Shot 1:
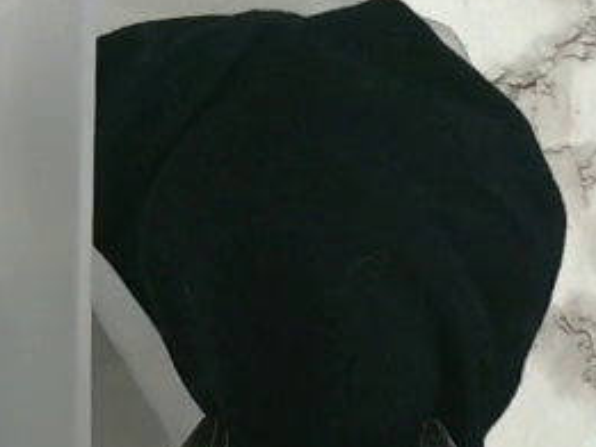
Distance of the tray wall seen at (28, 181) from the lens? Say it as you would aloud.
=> One hundred forty-eight millimetres.
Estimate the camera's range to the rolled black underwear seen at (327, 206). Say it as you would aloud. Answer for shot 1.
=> One hundred thirty millimetres.
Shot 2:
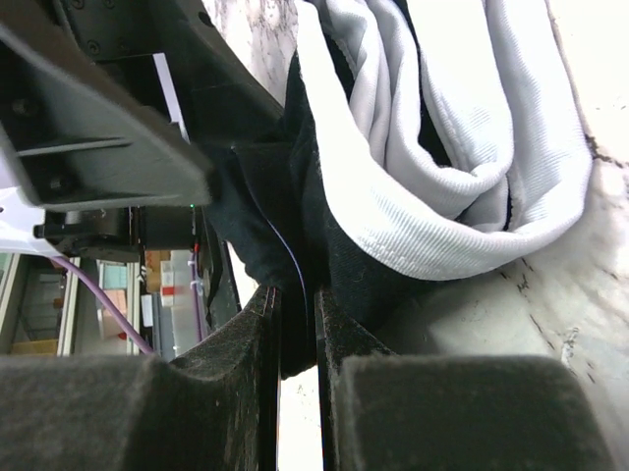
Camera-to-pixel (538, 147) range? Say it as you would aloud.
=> Seventy-six millimetres.
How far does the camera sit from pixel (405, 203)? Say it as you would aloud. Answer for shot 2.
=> Sixty-three millimetres.
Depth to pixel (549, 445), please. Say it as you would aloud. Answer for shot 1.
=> Two hundred fifty-seven millimetres.
